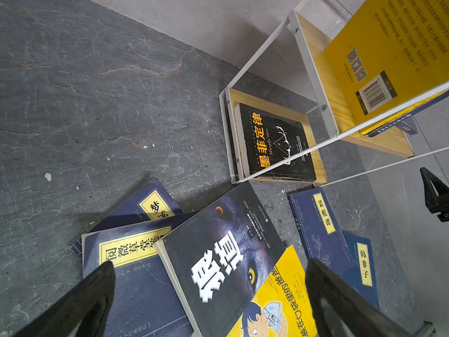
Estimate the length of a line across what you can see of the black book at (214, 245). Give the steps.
Physical size ~ 14.6 cm
Edges: (196, 214), (249, 303)
Size in the image = sqrt((249 - 196)**2 + (303 - 214)**2) = 104 px
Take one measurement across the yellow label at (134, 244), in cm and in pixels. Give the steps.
Physical size ~ 3.0 cm
Edges: (132, 235), (138, 259)
Size in the image = sqrt((138 - 132)**2 + (259 - 235)**2) = 25 px
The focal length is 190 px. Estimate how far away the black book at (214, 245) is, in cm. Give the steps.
Depth = focal length * physical size / size in the image = 190 * 14.6 / 104 = 26.7 cm
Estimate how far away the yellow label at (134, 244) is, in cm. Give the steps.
Depth = focal length * physical size / size in the image = 190 * 3.0 / 25 = 22.8 cm
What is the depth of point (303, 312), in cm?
35.1
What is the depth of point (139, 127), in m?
0.33
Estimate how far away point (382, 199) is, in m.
0.73
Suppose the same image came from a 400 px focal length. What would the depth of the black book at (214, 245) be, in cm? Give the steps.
Depth = focal length * physical size / size in the image = 400 * 14.6 / 104 = 56.2 cm
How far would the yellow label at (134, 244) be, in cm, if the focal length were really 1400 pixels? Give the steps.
Depth = focal length * physical size / size in the image = 1400 * 3.0 / 25 = 168.0 cm
